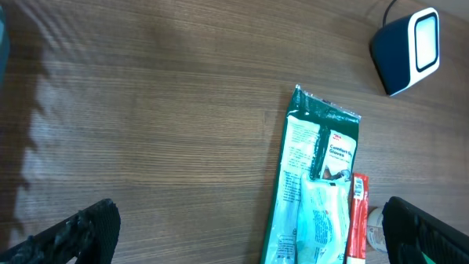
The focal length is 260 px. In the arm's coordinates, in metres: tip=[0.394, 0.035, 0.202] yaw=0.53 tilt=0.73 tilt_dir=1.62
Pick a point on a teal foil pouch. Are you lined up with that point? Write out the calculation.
Teal foil pouch: at (321, 126)
Spot straight below the gripper: (178, 183)
Error right in the image ~ 0.197 m
Error up in the image ~ 0.079 m
Image right, in the arm's axes = (cos(yaw), sin(yaw)) = (cos(0.53), sin(0.53)) = (0.863, 0.506)
Image up, in the arm's axes = (-sin(yaw), cos(yaw)) = (-0.506, 0.863)
Move = error right * image right + error up * image up = 0.197 * (0.863, 0.506) + 0.079 * (-0.506, 0.863) = (0.130, 0.168) m
Goal = tip + move = (0.394, 0.035) + (0.130, 0.168) = (0.524, 0.203) m
Distance to move = sqrt(0.130**2 + 0.168**2) = 0.212 m
Lined up (within 0.02 m)? 0.212 >= 0.02, so no
